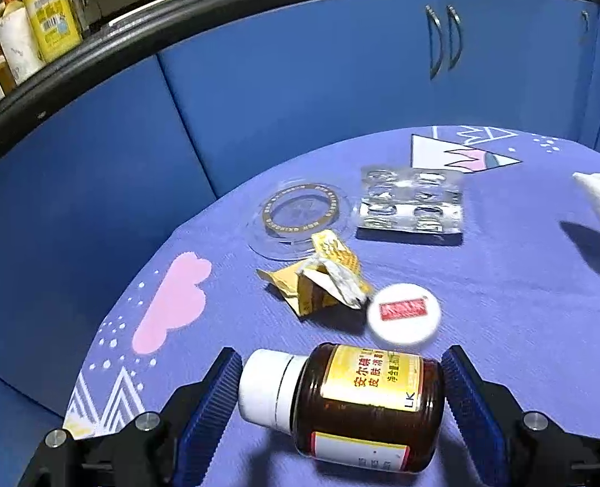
1. The empty silver blister pack at (412, 205) is how far from the red label at (402, 314)? (Unit: millimetres) Digits only.
97
2. For the log: distance between the crumpled yellow foil wrapper at (318, 278) and the purple patterned cloth at (537, 303)? (Unit: millimetres) Digits only.
130
3. How far does the purple patterned cloth at (537, 303) lie from the point of view of this shot? (Unit: millimetres) Digits only.
162
